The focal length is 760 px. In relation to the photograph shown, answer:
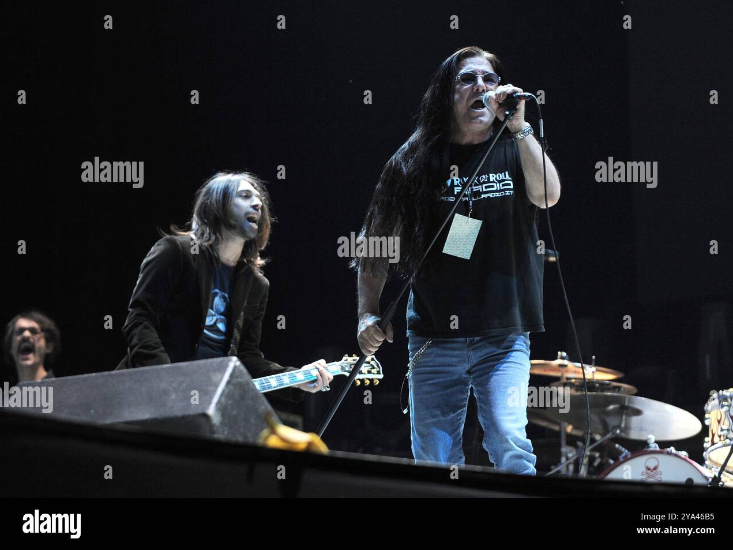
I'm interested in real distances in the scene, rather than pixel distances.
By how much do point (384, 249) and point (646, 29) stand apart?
8.96 feet

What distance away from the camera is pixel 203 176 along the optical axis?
4.27 meters

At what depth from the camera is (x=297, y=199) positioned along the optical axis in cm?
430

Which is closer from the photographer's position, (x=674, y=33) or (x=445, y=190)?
(x=445, y=190)

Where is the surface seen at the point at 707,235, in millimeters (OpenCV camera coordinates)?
(1920, -221, 4276)

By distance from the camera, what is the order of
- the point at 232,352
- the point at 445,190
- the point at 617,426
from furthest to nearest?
the point at 617,426 > the point at 232,352 > the point at 445,190

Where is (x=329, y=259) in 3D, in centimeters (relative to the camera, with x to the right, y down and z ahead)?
(-21, -8, 431)

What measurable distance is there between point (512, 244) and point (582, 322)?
218 cm

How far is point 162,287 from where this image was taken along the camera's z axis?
10.6 feet

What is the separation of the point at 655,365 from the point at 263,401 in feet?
12.1

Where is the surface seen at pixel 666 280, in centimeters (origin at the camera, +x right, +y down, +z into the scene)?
(167, 3, 425)

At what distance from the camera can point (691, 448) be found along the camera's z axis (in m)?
4.42

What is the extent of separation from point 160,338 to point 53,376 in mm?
1095

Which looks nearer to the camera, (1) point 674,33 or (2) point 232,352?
(2) point 232,352

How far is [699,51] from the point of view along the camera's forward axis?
4.28 meters

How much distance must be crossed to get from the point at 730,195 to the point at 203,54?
3063mm

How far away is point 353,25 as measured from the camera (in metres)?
4.33

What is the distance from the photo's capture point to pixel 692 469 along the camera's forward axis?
10.8ft

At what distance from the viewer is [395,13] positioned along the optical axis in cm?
434

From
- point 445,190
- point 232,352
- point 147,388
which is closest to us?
point 147,388

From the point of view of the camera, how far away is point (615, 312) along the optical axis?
14.0 ft

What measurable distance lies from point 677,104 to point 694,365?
1.48 m

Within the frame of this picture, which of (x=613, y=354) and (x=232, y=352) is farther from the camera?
(x=613, y=354)
